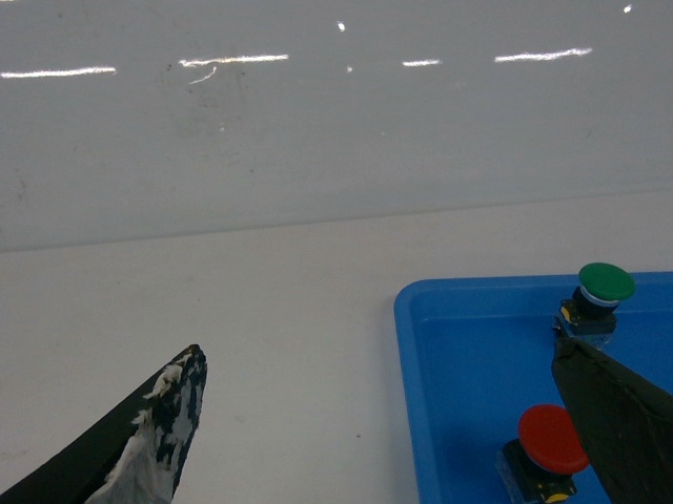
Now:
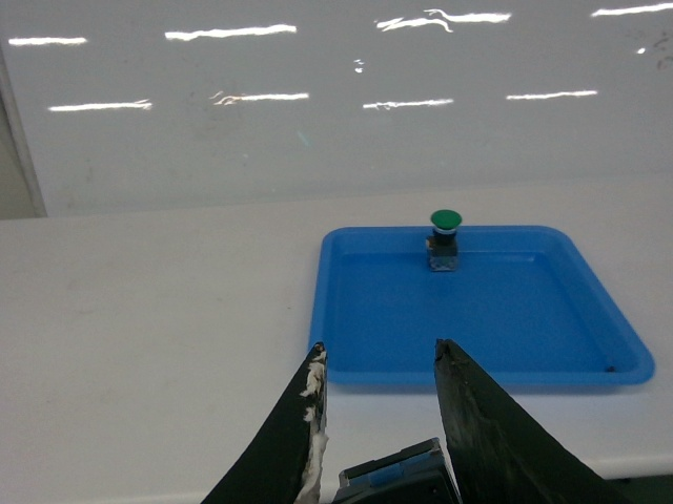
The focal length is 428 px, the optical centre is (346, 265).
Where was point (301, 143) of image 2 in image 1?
[333, 138]
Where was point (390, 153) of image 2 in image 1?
[457, 150]
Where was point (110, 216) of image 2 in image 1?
[58, 252]
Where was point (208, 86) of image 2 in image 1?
[194, 55]
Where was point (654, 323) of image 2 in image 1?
out of view
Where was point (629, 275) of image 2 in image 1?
out of view
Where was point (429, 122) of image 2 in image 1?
[514, 105]
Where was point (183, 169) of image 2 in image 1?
[162, 179]
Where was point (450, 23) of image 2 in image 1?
out of view
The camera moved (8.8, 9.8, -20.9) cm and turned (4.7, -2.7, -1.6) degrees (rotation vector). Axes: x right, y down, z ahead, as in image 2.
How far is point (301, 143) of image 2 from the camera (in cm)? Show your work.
Same point in image 1: (333, 138)
Lens distortion: small
With the camera's turn undone = (333, 138) rotated by (-4.7, 2.7, 1.6) degrees = (356, 175)
Shift in x = 356 - 301 = 55 px
Pixels from centre = 356 - 346 = 10 px
Depth = (focal length * move right - pixels from centre * move ahead) / shift = (428 * 8.8 - 10 * (-20.9)) / 55 = (3766.4 - (-209)) / 55 = 3975.4 / 55 = 72.3 cm
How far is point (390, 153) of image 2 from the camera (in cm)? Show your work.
Same point in image 1: (457, 150)
Lens distortion: small
With the camera's turn undone = (457, 150) rotated by (-4.7, 2.7, 1.6) degrees = (479, 189)
Shift in x = 479 - 390 = 89 px
Pixels from centre = 479 - 346 = 133 px
Depth = (focal length * move right - pixels from centre * move ahead) / shift = (428 * 8.8 - 133 * (-20.9)) / 89 = (3766.4 - (-2779.7)) / 89 = 6546.1 / 89 = 73.6 cm
